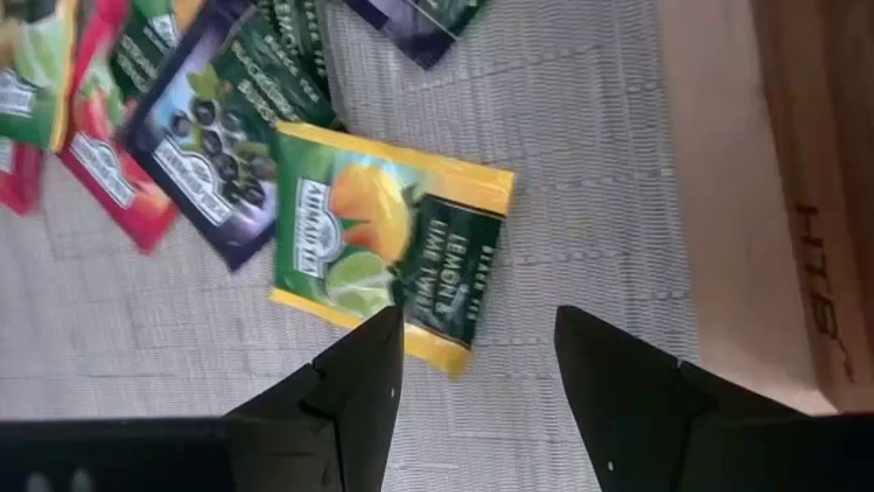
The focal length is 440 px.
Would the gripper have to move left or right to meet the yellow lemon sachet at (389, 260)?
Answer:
left
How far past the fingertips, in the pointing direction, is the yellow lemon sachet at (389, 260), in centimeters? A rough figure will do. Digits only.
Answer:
3
